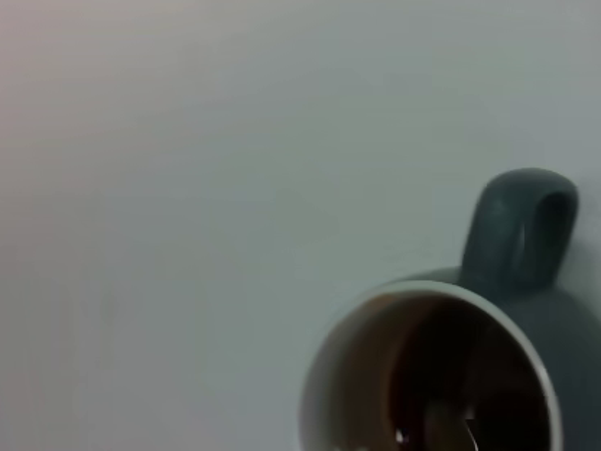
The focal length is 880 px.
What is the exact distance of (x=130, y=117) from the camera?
0.410 m

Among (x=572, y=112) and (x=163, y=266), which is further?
(x=163, y=266)

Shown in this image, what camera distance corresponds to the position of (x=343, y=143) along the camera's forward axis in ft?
1.162

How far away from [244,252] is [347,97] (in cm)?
7.8

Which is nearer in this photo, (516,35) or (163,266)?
(516,35)

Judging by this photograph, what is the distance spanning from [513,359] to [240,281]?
126mm

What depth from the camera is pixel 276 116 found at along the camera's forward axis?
37.1 centimetres

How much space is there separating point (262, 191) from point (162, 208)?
53 millimetres

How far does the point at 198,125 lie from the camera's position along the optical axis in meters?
0.390

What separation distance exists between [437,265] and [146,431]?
15.5 cm

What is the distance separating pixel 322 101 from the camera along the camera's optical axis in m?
0.361

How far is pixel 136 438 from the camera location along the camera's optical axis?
394 millimetres

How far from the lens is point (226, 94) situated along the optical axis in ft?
1.261

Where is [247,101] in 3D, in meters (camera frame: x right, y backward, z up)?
(-0.022, -0.378, 0.053)

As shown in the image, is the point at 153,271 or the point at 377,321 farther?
the point at 153,271

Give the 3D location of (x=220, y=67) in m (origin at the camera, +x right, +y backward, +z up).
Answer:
(-0.035, -0.387, 0.069)

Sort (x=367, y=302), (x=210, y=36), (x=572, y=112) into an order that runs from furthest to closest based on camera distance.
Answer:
(x=210, y=36), (x=572, y=112), (x=367, y=302)

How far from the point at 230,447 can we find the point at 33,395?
11.4 centimetres

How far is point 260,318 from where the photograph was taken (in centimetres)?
36.7

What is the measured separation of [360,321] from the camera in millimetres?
267

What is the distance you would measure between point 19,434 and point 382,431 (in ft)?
0.696

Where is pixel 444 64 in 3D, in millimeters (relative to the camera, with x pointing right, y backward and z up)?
(55, -335, 61)

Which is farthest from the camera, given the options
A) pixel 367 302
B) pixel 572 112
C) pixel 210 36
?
pixel 210 36
